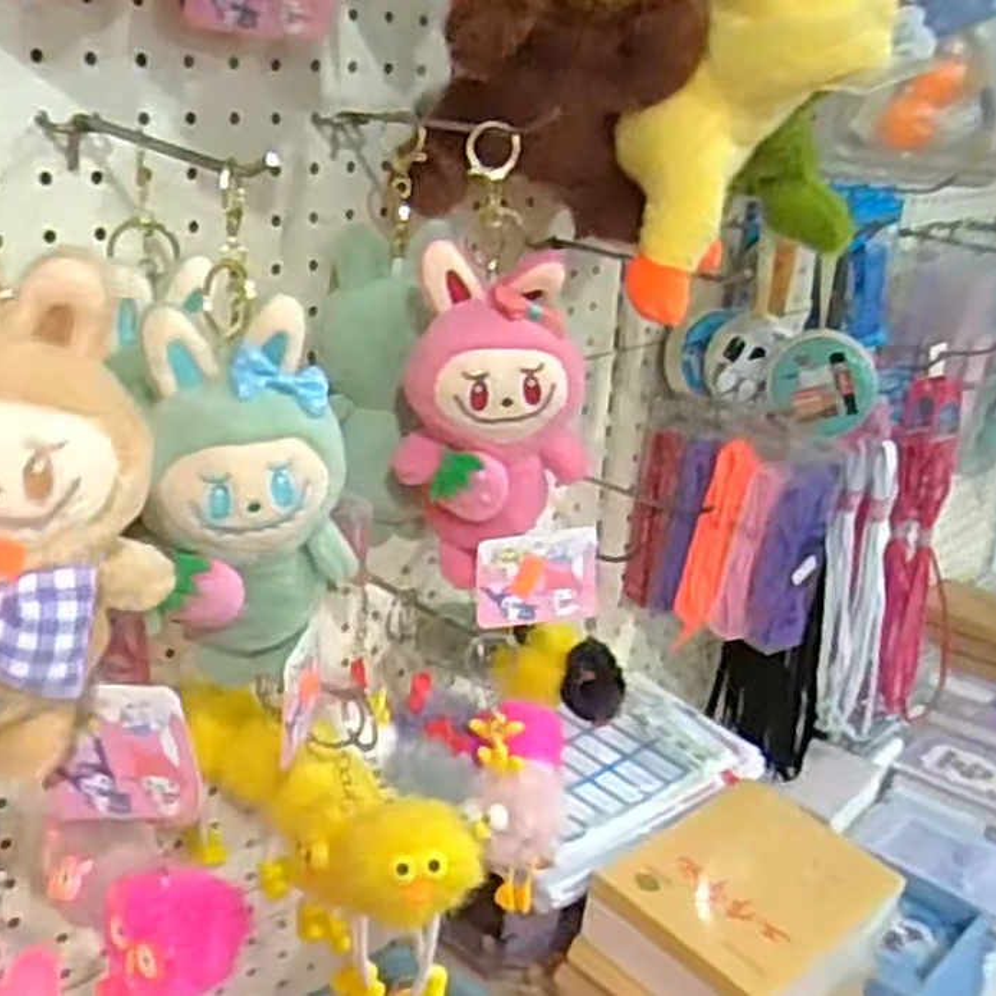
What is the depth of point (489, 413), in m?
0.513
